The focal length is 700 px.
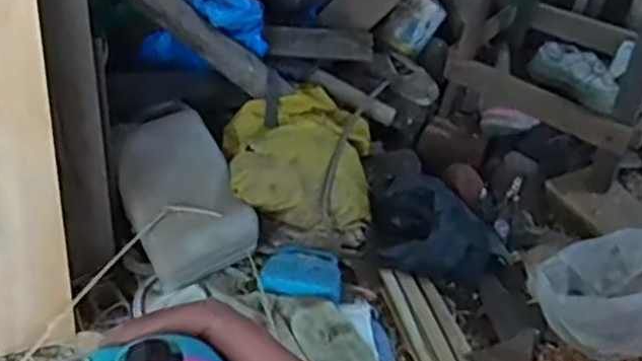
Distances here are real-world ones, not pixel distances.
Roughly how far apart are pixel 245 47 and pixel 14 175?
18.79 inches

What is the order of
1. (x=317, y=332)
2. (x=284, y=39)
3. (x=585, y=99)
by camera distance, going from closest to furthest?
(x=317, y=332)
(x=284, y=39)
(x=585, y=99)

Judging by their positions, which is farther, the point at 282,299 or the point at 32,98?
the point at 282,299

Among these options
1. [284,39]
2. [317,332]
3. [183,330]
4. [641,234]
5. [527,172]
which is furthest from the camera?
[527,172]

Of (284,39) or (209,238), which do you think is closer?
(209,238)

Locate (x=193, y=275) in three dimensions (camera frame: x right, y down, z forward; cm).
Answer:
(-20.1, 14.9, 109.9)

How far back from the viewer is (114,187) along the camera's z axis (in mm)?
1097

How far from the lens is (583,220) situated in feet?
4.420

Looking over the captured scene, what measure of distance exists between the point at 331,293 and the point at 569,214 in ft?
1.784

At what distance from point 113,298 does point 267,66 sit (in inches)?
18.83

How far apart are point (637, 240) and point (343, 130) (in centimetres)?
50.5

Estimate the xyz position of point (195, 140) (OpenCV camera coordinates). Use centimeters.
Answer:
(-20.9, -6.6, 115.7)

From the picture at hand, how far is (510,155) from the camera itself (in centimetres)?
146.6

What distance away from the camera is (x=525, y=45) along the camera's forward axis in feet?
5.664

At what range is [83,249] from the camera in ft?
3.557

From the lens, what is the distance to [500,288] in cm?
124.4

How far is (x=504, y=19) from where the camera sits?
1.620 metres

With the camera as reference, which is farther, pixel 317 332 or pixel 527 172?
pixel 527 172

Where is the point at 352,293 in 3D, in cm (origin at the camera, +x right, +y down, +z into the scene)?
(5.2, 18.9, 118.8)

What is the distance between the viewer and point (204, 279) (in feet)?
3.633

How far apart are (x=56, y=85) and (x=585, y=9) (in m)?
1.240

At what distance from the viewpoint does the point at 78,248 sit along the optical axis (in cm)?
107.7

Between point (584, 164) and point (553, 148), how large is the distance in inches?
2.70
